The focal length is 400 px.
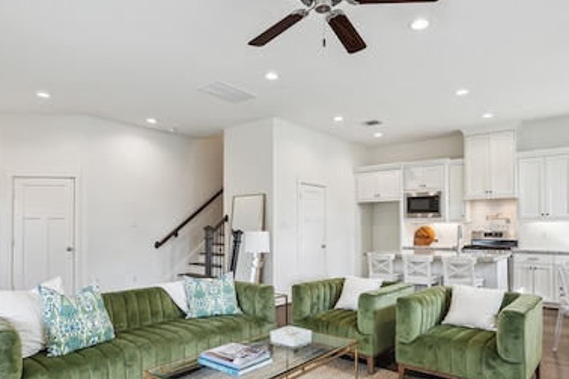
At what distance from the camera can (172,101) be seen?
18.2 feet

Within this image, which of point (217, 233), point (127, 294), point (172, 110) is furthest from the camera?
point (217, 233)

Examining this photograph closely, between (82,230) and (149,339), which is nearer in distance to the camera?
(149,339)

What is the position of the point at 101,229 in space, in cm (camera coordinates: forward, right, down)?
(630, -291, 66)

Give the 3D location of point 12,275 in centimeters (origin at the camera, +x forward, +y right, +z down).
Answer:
(582, -405, 131)

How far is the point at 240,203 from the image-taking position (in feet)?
21.4

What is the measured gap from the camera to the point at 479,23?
3.54 metres

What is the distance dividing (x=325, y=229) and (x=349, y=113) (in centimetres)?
215

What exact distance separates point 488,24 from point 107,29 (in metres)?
3.24

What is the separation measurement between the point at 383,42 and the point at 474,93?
2.11 metres

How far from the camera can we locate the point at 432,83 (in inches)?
195

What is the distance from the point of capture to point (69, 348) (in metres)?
2.51

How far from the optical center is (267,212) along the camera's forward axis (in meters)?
6.20

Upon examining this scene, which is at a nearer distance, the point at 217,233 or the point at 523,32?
the point at 523,32

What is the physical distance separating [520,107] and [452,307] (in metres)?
3.92

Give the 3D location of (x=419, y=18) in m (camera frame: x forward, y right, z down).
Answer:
(3.44, 1.09, -1.36)

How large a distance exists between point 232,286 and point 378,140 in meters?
5.29

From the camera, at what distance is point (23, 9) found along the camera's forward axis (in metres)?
3.30

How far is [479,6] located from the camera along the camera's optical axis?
130 inches

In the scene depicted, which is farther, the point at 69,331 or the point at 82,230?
the point at 82,230

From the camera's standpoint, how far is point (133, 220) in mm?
6713

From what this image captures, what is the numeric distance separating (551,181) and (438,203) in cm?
170

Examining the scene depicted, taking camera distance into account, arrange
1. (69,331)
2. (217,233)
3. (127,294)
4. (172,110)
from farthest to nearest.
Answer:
(217,233) → (172,110) → (127,294) → (69,331)
